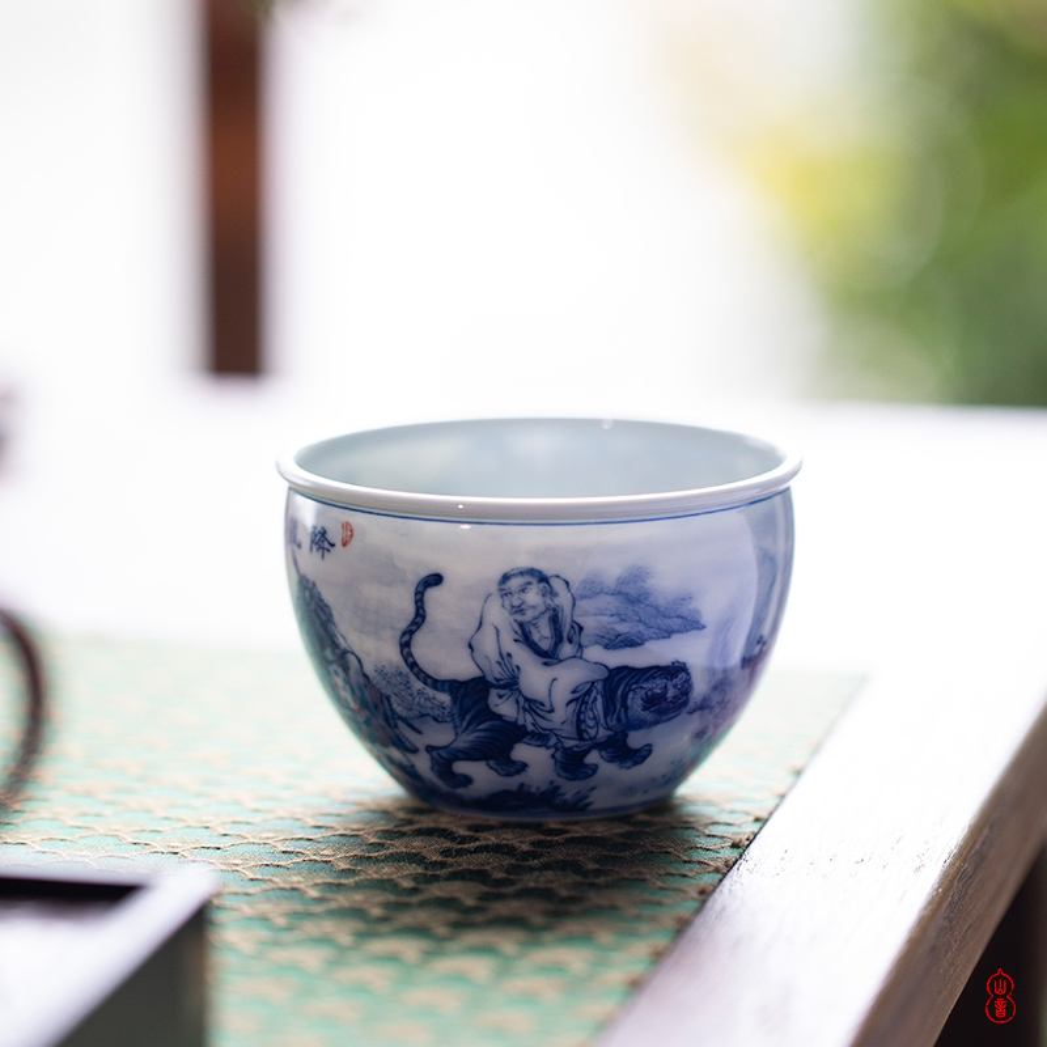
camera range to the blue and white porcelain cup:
11.2 inches
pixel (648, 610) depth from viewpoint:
11.3 inches
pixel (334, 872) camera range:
11.4 inches
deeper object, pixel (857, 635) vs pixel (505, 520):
Pixel (857, 635)
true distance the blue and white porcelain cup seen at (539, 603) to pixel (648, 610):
0.6 inches
